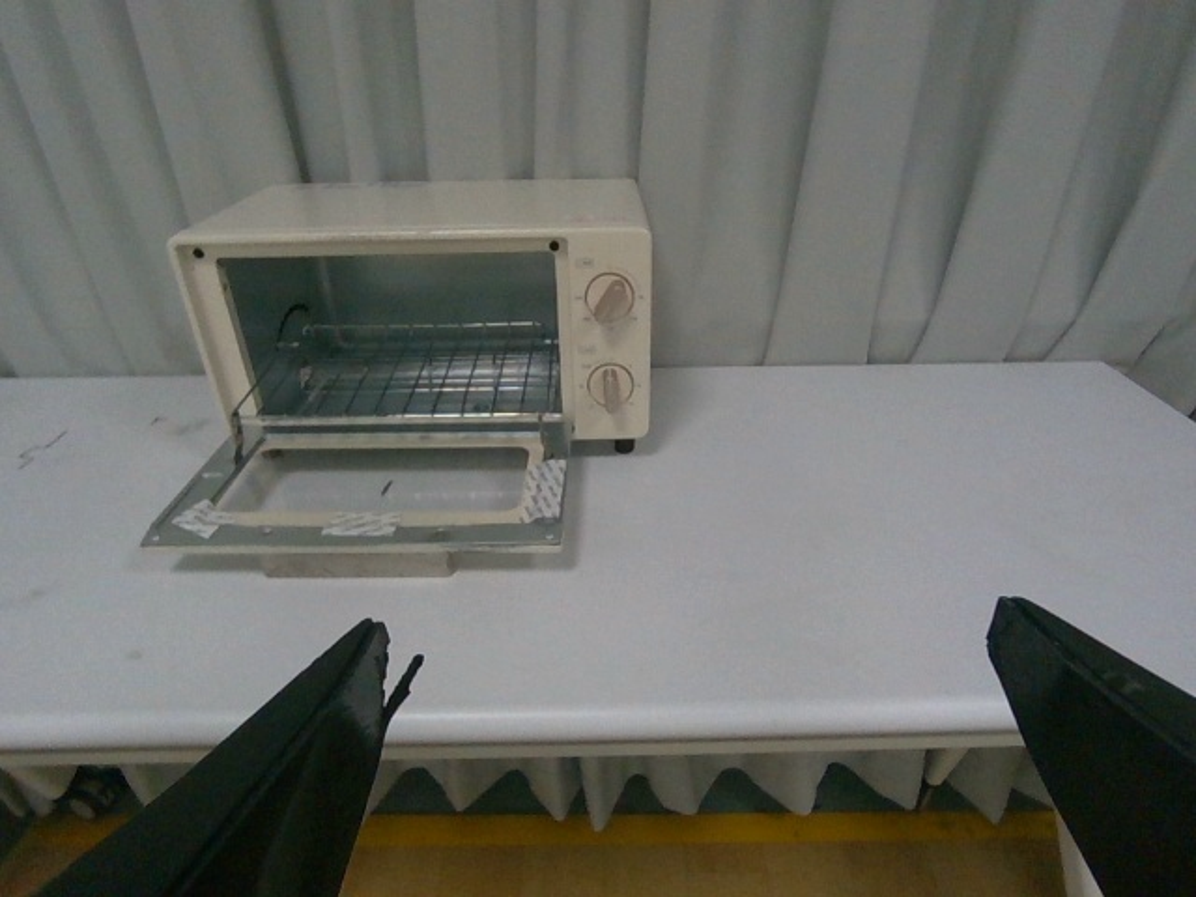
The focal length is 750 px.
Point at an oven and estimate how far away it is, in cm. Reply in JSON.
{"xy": [413, 344], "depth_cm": 74.8}
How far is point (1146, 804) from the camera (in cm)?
7.6
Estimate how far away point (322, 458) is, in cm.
62.7
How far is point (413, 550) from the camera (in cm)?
48.6
